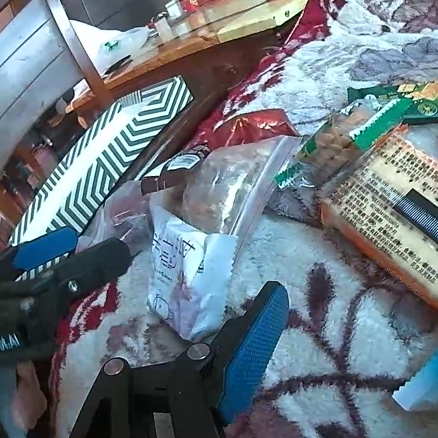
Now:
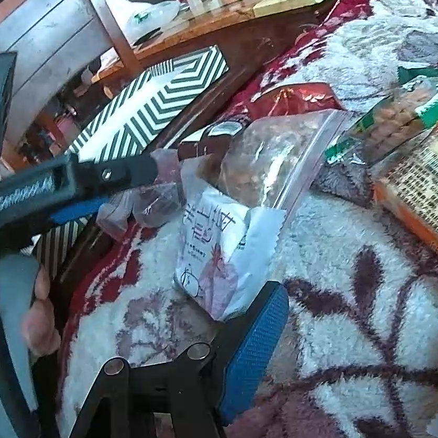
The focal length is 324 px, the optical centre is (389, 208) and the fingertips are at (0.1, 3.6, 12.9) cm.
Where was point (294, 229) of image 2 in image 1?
[253, 251]
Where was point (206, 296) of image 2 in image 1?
[175, 317]
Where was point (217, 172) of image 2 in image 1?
[180, 202]
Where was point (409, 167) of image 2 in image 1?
[350, 187]
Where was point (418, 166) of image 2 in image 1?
[358, 186]
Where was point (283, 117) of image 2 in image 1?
[238, 146]
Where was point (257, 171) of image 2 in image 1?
[215, 199]
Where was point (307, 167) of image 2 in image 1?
[260, 193]
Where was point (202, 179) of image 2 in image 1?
[166, 210]
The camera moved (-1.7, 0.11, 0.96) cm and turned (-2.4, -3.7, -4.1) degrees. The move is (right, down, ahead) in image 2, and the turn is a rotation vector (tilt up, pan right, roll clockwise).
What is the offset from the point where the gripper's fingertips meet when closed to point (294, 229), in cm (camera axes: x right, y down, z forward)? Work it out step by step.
Same point in image 1: (253, 251)
Lens distortion: too large to triangulate
Depth by eye ≈ 17.0 cm
Right of the camera ≈ -5.2 cm
Down from the camera ≈ 1.1 cm
From the fingertips = (right, down, depth) − fingertips = (-5.2, 1.1, 17.0) − (0.1, 3.6, 12.9) = (-5.3, -2.5, 4.1) cm
Between the fingers? no
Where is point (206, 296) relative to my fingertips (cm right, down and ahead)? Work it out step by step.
Same point in image 1: (175, 317)
Lens distortion: too large to triangulate
Depth by eye ≈ 12.7 cm
Right of the camera ≈ -8.4 cm
Down from the camera ≈ 4.0 cm
From the fingertips = (right, down, depth) − fingertips = (-8.4, 4.0, 12.7) − (0.1, 3.6, 12.9) = (-8.5, 0.4, -0.2) cm
Between the fingers? no
